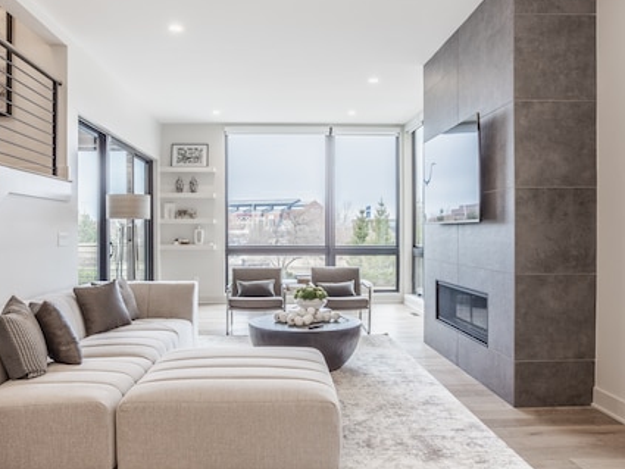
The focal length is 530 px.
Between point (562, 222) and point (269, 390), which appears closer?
point (269, 390)

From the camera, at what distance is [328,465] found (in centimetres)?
247

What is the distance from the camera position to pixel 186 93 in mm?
6507

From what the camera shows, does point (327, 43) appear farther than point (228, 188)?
No

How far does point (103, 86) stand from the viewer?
17.9 feet

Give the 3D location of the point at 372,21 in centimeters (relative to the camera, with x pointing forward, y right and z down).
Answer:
(441, 49, -175)

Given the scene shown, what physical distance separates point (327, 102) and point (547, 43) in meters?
3.71

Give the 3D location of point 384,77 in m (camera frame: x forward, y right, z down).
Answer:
(5.99, 0.79, -1.75)

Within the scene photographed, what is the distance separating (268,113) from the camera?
306 inches

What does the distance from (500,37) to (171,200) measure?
19.0 feet

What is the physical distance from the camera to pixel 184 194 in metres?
8.19

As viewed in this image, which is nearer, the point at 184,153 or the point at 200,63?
the point at 200,63

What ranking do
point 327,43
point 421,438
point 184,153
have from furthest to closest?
point 184,153
point 327,43
point 421,438

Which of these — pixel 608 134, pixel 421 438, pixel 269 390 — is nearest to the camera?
pixel 269 390

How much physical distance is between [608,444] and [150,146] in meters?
6.55

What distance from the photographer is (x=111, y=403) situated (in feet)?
7.96

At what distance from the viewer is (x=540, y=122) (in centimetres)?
365

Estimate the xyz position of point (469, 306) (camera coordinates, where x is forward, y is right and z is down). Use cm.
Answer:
(447, 129, 60)

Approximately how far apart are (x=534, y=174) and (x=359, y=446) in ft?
6.94

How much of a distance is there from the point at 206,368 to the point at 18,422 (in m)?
0.93

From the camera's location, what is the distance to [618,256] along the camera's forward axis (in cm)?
347

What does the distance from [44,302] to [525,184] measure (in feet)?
10.4

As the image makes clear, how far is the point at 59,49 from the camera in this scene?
4.48 meters
